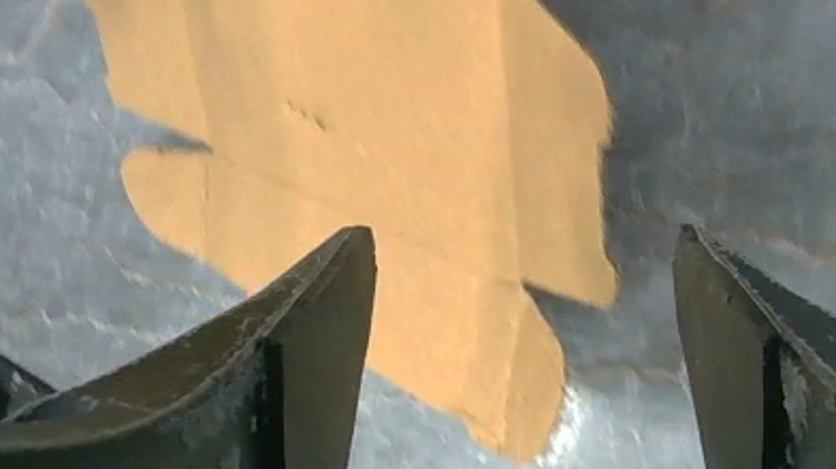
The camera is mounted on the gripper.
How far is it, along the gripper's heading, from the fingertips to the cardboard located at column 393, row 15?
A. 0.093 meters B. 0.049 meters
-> A
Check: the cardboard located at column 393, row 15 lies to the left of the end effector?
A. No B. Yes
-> B
